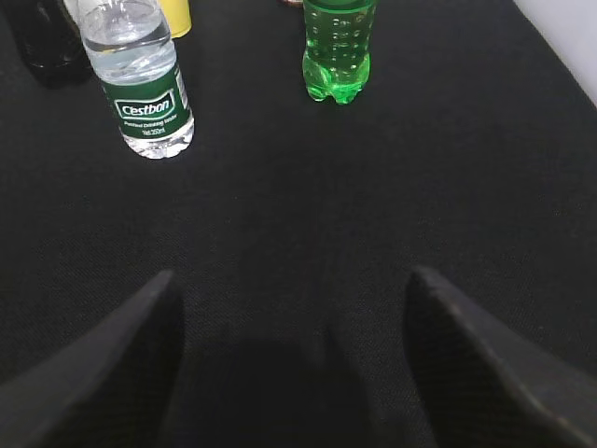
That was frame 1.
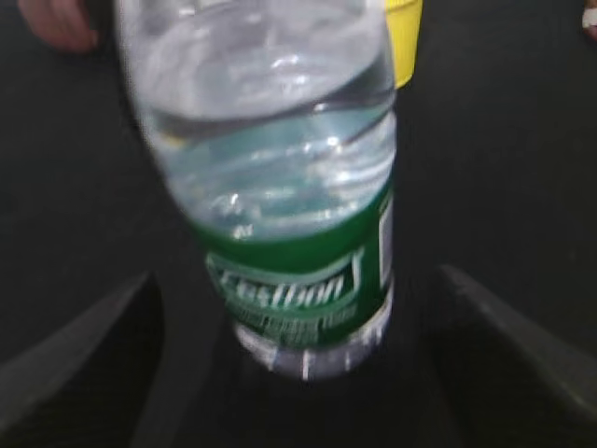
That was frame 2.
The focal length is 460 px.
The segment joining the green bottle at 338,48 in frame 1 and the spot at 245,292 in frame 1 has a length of 20.3 centimetres.
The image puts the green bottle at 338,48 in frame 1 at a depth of 35.9 centimetres.
